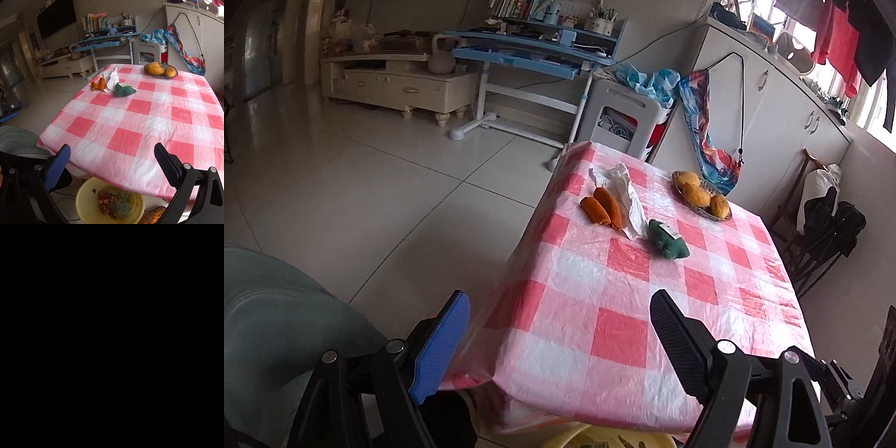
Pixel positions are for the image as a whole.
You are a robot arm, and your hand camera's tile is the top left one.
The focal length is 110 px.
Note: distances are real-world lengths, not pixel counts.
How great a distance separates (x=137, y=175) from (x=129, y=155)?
0.04m

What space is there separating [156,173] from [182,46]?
118.2 centimetres

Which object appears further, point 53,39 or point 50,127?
point 53,39

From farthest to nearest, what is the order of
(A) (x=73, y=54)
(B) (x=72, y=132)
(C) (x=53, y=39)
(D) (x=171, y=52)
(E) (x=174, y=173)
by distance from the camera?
(C) (x=53, y=39) > (A) (x=73, y=54) > (D) (x=171, y=52) > (B) (x=72, y=132) > (E) (x=174, y=173)

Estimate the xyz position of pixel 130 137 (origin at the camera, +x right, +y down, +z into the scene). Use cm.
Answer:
(3.5, 4.9, 20.2)

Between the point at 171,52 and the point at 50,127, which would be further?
the point at 171,52

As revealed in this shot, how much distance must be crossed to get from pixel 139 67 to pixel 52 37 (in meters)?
2.31

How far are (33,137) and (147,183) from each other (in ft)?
2.14

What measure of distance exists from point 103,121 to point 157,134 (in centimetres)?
12.3

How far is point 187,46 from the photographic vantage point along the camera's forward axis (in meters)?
0.74

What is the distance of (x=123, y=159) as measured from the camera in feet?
0.55

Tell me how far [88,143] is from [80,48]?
120.2 centimetres

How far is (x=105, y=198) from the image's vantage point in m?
0.36

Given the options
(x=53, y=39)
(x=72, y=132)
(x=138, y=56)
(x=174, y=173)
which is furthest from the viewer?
(x=53, y=39)

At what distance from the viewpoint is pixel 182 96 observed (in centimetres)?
26.8

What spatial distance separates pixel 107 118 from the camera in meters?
0.25

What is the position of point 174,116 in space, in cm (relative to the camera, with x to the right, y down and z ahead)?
(14.8, 0.9, 22.0)

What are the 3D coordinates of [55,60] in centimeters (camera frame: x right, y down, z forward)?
(-101.7, -94.3, 155.1)

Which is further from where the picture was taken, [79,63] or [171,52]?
[79,63]

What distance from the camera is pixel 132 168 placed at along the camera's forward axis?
0.15m

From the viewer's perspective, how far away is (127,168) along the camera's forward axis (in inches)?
6.09

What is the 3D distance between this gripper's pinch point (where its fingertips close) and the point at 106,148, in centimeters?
6.8

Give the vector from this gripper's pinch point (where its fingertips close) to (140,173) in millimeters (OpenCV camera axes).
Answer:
(45, 56, 16)

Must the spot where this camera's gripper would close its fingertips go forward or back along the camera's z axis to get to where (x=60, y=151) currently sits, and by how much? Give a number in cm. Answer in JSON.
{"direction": "back", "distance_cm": 3.9}

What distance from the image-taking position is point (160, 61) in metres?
0.97

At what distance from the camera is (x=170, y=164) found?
0.07m

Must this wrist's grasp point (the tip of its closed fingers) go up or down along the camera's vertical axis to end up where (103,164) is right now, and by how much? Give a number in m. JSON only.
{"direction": "down", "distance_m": 0.048}
